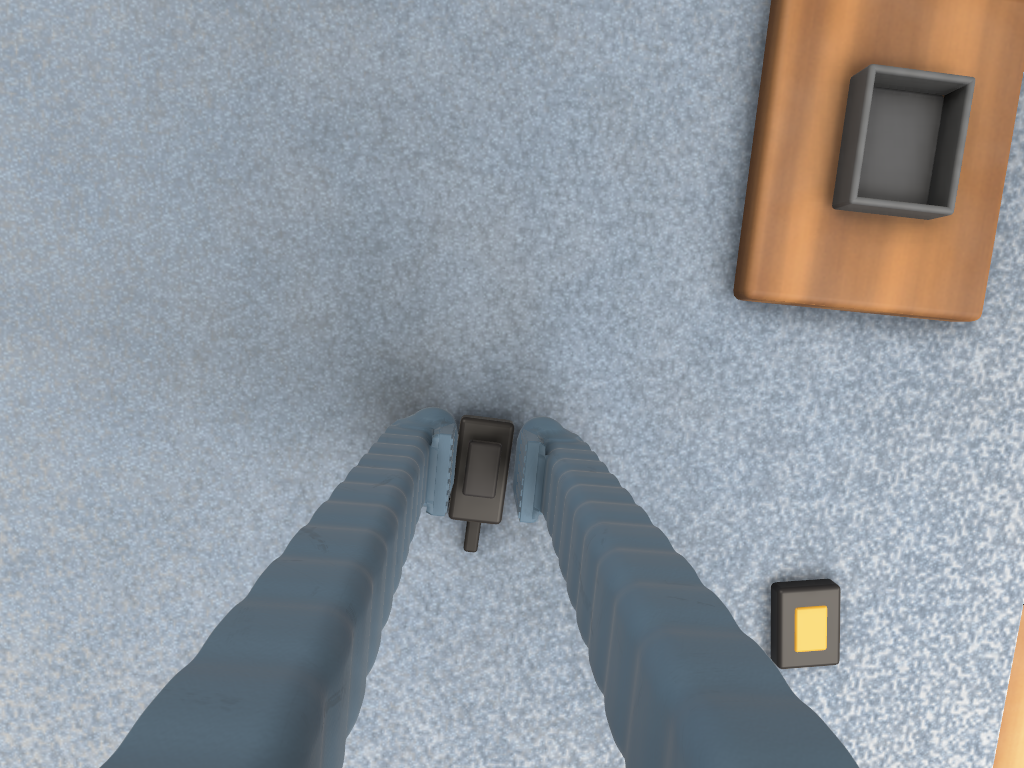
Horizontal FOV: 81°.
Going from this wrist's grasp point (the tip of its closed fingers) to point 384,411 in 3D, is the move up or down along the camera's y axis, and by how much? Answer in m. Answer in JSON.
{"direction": "up", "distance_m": 0.024}

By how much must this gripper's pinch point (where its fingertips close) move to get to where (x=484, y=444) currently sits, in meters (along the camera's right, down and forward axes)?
(-0.001, -0.007, 0.017)

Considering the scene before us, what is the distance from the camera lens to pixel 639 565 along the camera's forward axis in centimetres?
14.1

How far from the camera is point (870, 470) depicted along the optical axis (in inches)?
13.81

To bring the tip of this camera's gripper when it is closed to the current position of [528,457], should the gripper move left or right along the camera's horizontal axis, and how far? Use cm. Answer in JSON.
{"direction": "right", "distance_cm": 2.1}

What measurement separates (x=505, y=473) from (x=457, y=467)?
0.026m

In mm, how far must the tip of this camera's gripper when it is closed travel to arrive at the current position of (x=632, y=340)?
108

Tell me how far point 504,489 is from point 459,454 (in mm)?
32

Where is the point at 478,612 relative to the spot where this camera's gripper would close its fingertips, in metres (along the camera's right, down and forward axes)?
(-0.006, 0.093, 0.046)

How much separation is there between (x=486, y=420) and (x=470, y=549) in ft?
0.245

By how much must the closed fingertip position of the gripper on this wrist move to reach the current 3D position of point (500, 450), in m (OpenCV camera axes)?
(0.007, -0.004, 0.018)

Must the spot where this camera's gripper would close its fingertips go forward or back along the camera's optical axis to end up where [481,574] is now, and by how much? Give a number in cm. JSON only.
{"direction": "forward", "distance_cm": 4.3}

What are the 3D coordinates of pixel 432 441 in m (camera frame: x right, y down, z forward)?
(-0.035, 0.025, 0.265)

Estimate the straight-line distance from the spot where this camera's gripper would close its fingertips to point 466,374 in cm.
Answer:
5.5

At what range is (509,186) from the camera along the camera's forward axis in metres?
0.322

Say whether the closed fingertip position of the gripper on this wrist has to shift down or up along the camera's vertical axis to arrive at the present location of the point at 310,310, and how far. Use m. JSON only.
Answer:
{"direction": "up", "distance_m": 0.079}

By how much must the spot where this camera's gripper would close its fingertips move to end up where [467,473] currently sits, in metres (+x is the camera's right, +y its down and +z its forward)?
(-0.010, 0.009, 0.018)

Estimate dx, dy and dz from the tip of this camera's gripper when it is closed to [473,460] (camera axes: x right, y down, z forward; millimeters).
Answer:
(-7, 2, 17)

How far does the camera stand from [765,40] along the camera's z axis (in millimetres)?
322

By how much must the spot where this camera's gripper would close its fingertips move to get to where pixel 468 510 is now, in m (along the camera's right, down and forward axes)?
(-0.011, 0.030, 0.028)
